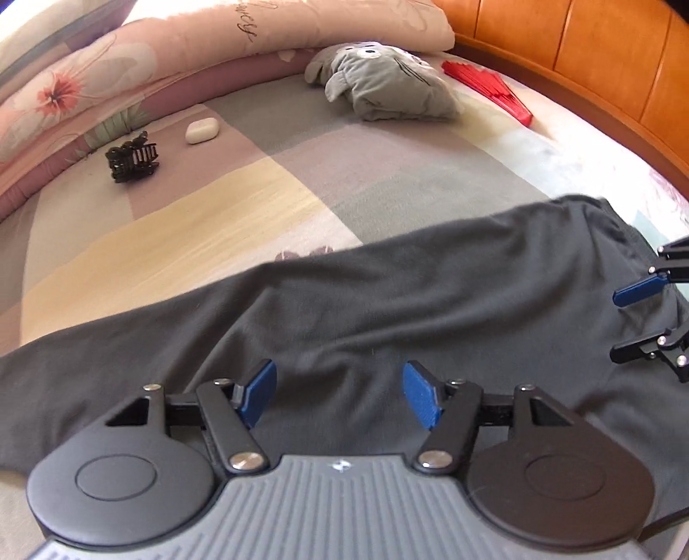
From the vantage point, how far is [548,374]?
191mm

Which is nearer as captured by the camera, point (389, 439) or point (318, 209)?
point (389, 439)

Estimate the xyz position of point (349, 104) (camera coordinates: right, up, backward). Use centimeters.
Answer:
(1.3, 28.2, -43.0)

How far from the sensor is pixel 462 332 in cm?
21.5

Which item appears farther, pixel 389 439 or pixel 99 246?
pixel 99 246

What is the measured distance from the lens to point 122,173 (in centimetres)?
32.0

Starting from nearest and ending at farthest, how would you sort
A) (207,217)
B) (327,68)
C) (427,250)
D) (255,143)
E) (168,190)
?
(427,250) → (207,217) → (168,190) → (255,143) → (327,68)

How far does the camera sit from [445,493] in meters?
0.052

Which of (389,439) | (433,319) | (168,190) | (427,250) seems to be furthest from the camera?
(168,190)

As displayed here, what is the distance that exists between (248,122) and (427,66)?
28.7 cm

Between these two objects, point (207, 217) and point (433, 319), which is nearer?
point (433, 319)

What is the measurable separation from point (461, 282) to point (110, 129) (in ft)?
1.879

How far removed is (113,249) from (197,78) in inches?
14.13

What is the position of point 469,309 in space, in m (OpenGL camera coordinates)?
(0.094, -0.014, -0.223)

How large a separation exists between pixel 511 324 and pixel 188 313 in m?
0.240

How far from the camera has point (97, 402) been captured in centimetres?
17.4

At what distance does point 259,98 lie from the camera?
0.463 m

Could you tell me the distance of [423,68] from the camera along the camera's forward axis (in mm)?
375

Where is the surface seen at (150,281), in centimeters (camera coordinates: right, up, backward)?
(-16.4, 0.8, -24.4)

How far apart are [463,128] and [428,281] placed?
0.303 metres

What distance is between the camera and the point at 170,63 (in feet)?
1.167

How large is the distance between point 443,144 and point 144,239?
0.366 m

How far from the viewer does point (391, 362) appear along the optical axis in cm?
20.5
